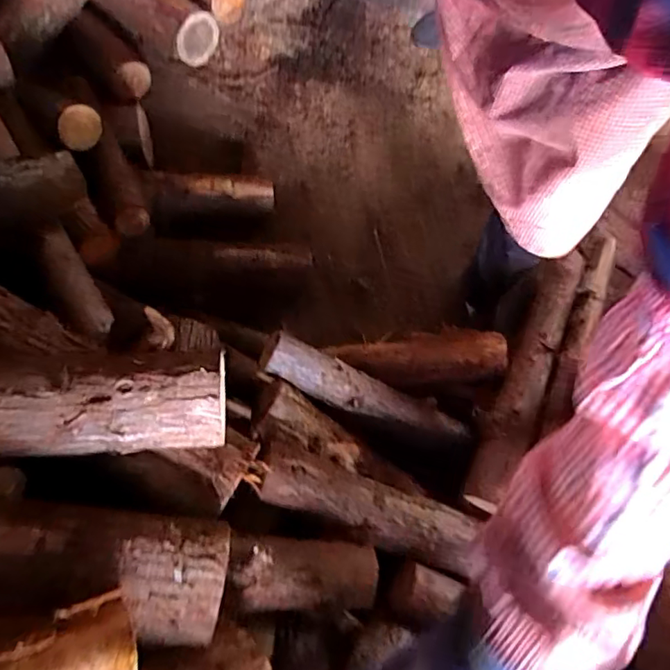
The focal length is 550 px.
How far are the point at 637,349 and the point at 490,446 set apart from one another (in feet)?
1.790

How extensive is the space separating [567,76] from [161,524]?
626mm

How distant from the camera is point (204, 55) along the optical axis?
1584 millimetres

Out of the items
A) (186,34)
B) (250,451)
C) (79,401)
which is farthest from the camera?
(186,34)

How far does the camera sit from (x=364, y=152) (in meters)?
1.415

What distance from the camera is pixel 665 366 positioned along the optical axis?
0.270 metres

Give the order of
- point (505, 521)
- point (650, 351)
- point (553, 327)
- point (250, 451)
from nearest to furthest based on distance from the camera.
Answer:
1. point (650, 351)
2. point (505, 521)
3. point (250, 451)
4. point (553, 327)

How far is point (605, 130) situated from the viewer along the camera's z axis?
1.892 feet

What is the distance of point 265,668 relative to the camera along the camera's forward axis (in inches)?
21.67

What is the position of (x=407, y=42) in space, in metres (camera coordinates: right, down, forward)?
(0.211, -0.852, 1.591)

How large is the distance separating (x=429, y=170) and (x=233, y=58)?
27.02 inches

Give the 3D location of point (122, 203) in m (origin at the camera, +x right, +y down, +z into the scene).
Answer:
(-0.393, -0.243, 1.010)

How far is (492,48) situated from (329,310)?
669mm

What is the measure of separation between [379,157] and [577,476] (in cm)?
119.9

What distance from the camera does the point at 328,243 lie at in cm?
129.3

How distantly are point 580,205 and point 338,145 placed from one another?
0.852 metres

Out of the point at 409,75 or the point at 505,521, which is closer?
the point at 505,521

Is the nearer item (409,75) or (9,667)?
(9,667)

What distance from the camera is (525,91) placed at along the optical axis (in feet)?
2.067

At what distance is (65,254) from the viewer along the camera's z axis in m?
0.955

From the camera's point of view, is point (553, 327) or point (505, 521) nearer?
point (505, 521)

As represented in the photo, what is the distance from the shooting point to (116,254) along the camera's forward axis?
3.283ft

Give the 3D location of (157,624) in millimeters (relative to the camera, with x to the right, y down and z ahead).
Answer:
(-169, 276, 520)
